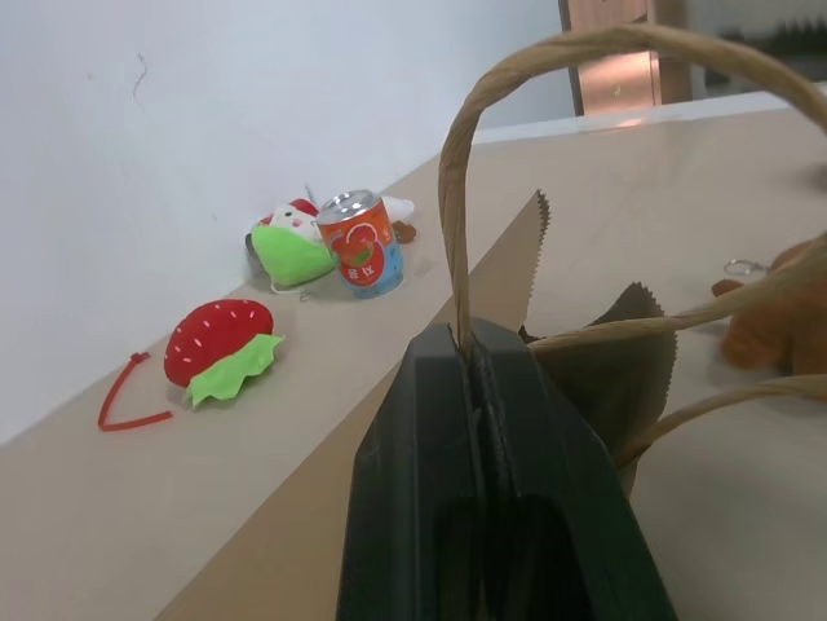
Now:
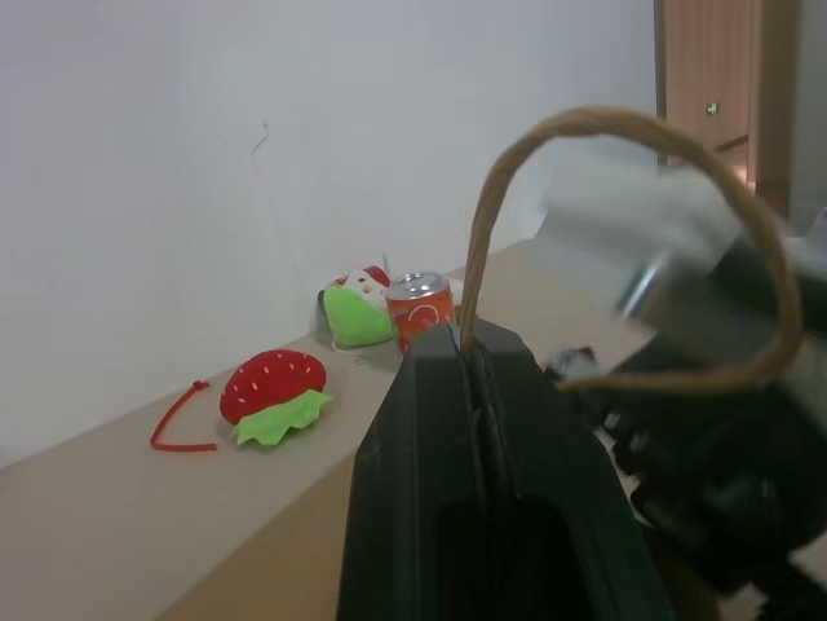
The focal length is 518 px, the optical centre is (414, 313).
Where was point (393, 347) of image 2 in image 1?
[336, 275]
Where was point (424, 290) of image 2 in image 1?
[356, 208]
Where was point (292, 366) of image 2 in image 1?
[234, 314]
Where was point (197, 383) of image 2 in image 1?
[135, 356]
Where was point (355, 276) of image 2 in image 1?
[281, 211]
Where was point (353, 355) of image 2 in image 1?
[295, 293]
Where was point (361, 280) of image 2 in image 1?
[287, 214]
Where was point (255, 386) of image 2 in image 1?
[198, 342]
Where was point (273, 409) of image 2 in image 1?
[223, 362]
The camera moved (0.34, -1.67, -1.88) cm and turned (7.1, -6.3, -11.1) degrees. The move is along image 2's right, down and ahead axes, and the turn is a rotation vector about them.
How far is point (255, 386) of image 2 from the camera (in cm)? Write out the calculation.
In image 1: (198, 342)
Lens distortion: small
Corrected for the turn = (198, 342) rotated by (-7.1, 6.3, 11.1) degrees = (253, 369)
Disparity in y = 369 − 386 = -17 px
Pixels from centre = 369 − 313 = 56 px
Depth = (focal length × move down − pixels from centre × move ahead) ÷ disparity = (518 × (-1.67) − 56 × (-1.88)) ÷ (-17) = (-865.06 − (-105.28)) ÷ (-17) = -759.78 ÷ (-17) = 44.7 cm
